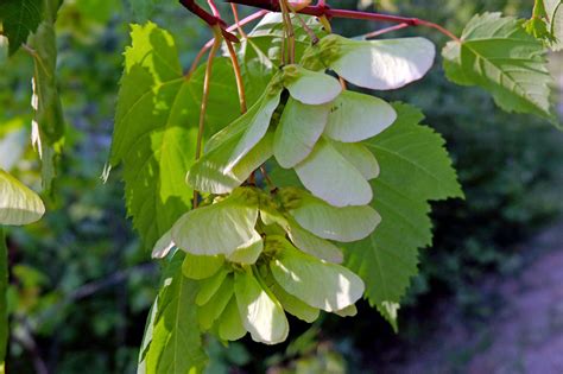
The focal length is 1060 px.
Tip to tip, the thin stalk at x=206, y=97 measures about 4.6 cm.
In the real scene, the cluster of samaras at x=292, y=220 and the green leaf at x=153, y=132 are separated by 7.7 cm, point to point.
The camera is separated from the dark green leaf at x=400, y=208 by 30.9 cm.
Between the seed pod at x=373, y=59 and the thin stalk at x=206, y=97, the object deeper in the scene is the thin stalk.
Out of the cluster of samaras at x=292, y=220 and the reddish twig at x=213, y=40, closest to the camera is the cluster of samaras.
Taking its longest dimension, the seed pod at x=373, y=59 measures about 2.7 cm.
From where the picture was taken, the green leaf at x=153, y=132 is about 29.6 cm away.
